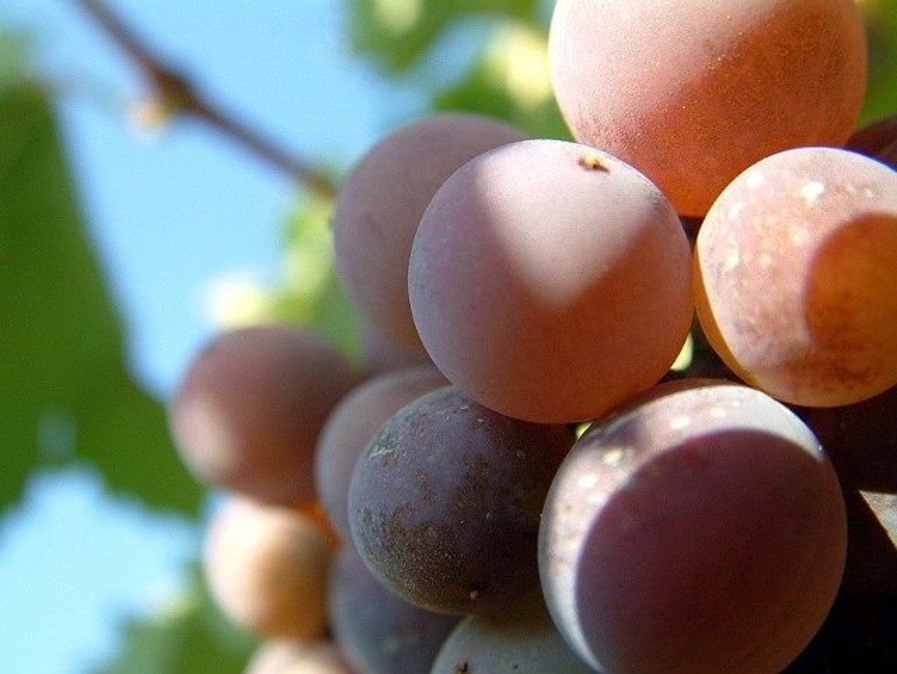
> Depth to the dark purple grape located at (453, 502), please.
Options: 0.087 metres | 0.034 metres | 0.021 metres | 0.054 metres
0.087 metres
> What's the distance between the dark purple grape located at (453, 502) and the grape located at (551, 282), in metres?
0.015 metres
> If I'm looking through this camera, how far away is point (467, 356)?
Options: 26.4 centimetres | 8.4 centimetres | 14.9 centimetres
8.4 centimetres
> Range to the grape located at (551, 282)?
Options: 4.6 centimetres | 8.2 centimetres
8.2 centimetres
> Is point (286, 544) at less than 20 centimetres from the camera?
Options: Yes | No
Yes
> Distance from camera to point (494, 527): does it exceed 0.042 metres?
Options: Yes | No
Yes
